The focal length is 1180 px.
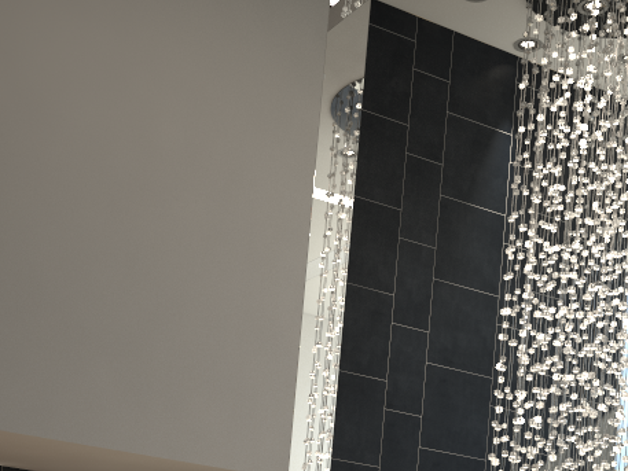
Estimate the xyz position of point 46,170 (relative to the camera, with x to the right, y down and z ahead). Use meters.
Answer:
(-1.48, -0.35, 6.86)

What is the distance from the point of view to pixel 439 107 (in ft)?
27.8

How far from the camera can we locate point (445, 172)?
837cm

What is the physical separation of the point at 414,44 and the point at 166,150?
2.02 m

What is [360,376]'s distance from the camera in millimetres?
7621

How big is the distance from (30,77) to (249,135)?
4.49ft

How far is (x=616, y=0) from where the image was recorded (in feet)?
25.3

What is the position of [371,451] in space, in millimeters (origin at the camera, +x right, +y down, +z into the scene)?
(380, 1323, 7527)

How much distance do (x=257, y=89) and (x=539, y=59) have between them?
2261mm

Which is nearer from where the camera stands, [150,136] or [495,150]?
[150,136]

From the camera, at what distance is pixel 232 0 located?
25.6 ft

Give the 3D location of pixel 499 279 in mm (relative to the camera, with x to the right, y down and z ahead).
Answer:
(1249, 308, 8410)

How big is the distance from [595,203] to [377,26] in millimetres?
1894

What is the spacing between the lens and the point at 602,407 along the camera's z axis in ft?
21.8

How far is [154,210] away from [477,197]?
7.87 ft

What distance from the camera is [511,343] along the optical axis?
7.07 meters

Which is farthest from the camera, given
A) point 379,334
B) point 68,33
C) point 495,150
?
point 495,150

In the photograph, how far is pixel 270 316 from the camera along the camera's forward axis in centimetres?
738

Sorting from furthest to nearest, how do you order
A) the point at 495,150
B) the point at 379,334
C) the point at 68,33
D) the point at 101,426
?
the point at 495,150
the point at 379,334
the point at 68,33
the point at 101,426

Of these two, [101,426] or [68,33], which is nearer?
[101,426]

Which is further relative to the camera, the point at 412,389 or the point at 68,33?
the point at 412,389

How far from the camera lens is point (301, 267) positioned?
759 cm

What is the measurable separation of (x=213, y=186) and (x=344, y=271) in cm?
100
